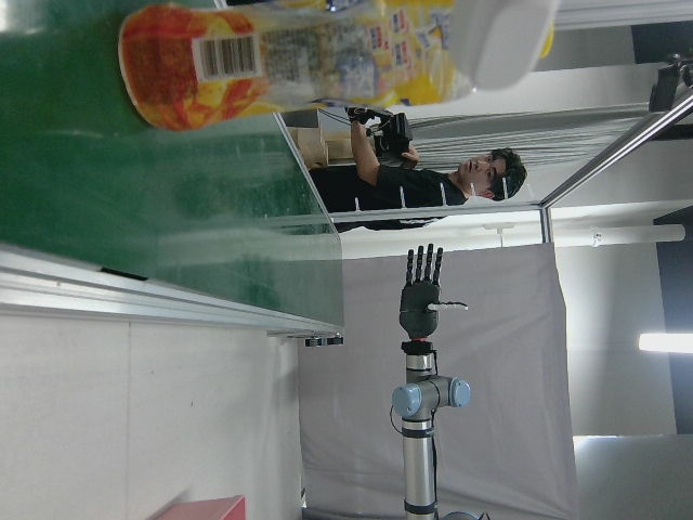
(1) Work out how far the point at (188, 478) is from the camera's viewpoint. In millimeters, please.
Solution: 816 millimeters
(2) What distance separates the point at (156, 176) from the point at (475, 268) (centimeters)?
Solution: 163.7 centimeters
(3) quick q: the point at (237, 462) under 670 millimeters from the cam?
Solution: No
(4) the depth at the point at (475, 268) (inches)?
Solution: 71.7 inches
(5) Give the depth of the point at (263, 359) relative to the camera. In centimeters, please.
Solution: 133.4 centimeters
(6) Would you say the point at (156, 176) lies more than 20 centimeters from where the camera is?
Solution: Yes
